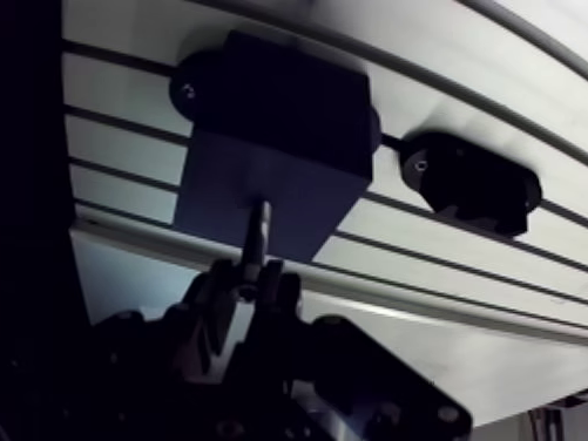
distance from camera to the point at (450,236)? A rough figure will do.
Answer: Approx. 13 in
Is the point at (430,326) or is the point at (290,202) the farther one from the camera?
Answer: The point at (430,326)
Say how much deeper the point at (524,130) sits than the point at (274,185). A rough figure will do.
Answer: Approx. 2 in
